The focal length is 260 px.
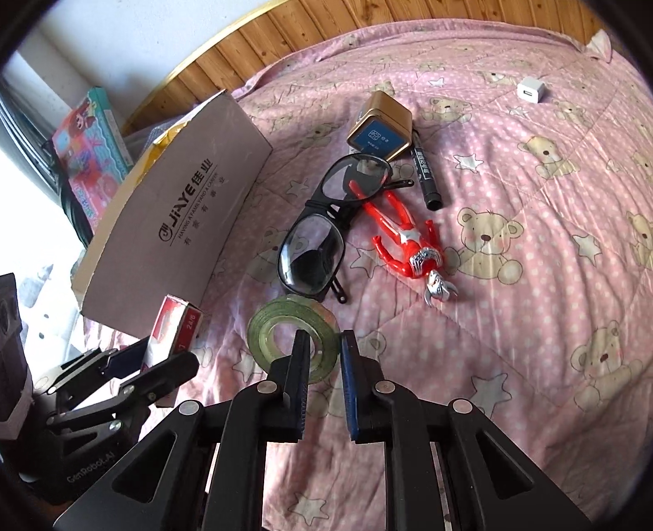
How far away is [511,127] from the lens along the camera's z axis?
0.604ft

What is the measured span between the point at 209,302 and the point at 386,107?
261mm

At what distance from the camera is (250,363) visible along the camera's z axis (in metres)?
0.19

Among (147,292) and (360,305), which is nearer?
(360,305)

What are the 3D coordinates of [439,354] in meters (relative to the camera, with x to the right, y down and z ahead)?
(0.068, 0.053, 0.136)

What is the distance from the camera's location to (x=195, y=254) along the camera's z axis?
24.6 cm

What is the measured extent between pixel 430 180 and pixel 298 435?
194 mm

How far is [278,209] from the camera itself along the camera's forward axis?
0.27m

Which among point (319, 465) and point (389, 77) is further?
point (389, 77)

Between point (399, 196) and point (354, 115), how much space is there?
17.5cm

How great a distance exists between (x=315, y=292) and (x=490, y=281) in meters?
0.12

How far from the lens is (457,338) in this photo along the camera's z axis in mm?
135

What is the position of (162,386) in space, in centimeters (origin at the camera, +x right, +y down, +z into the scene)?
(-8.8, 6.4, 10.4)

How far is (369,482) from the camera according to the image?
0.361ft

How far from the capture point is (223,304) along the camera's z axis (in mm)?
235

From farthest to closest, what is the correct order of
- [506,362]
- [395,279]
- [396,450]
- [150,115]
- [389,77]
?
[150,115] > [389,77] > [395,279] > [506,362] > [396,450]

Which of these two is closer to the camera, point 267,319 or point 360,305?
point 267,319

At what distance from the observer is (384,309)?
0.17 m

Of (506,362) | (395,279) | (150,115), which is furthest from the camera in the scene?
(150,115)

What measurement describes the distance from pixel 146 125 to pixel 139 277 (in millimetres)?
961

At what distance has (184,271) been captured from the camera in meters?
0.23

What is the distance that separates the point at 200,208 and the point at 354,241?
0.556ft

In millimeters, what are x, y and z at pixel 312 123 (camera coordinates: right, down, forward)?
(-19, -208, 334)
